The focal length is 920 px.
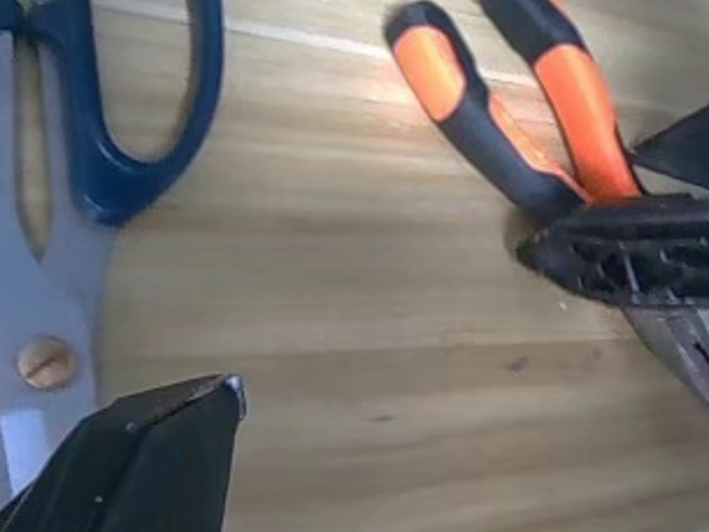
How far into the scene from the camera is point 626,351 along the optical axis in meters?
0.253

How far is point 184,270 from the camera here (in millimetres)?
199

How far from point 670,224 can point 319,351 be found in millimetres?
84

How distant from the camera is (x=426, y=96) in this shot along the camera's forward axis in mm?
244

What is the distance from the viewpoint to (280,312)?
207 millimetres

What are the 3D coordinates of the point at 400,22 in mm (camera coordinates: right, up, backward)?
(13, 64, -246)

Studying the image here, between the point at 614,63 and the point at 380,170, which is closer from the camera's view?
the point at 380,170

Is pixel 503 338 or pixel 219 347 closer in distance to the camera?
pixel 219 347

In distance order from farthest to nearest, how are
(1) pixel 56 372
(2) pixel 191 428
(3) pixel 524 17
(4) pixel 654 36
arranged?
(4) pixel 654 36
(3) pixel 524 17
(1) pixel 56 372
(2) pixel 191 428

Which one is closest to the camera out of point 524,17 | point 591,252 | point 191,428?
point 191,428

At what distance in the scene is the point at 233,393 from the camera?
0.108 meters

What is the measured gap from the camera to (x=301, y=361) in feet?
0.673

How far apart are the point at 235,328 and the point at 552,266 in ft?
0.262

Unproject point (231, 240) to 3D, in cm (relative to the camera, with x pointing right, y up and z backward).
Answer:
(-2.6, 0.5, -20.7)

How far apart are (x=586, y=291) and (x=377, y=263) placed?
0.171ft

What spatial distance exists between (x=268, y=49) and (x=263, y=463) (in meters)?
0.100

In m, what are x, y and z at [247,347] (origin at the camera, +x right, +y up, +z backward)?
(-0.023, -0.018, -0.200)

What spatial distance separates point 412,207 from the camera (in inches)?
9.21

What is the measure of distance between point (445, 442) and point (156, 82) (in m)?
0.104

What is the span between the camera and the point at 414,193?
9.29 inches

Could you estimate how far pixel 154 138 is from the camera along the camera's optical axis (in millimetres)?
206

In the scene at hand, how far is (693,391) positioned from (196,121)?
0.156 meters

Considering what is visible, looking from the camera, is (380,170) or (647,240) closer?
(647,240)
